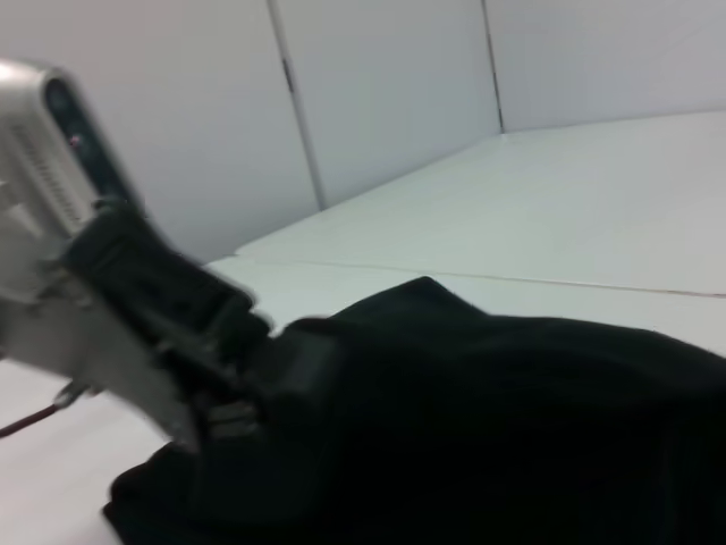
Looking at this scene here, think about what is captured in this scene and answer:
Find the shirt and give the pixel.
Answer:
(488, 432)

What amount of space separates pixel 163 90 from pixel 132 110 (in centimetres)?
4.8

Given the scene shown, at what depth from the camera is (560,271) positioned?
21.35 inches

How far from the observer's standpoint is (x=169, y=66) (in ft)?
2.860

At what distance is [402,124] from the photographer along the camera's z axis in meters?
1.095

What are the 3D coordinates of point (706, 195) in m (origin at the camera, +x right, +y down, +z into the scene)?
(0.308, -0.072, 0.636)

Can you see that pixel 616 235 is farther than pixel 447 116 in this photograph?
No

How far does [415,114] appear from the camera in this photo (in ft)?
3.633

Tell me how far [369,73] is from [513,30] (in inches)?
10.50

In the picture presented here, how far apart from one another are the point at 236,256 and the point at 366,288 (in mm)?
294

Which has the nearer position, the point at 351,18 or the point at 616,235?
the point at 616,235

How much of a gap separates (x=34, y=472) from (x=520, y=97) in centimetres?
96.6

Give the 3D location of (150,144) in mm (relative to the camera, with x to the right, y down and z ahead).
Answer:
(-279, -165, 880)

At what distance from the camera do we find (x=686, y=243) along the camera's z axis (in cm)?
53.6

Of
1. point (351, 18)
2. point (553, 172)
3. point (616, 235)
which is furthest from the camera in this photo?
point (351, 18)

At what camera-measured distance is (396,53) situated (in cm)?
106.5

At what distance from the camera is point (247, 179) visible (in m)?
0.960

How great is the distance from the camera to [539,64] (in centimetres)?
112.1
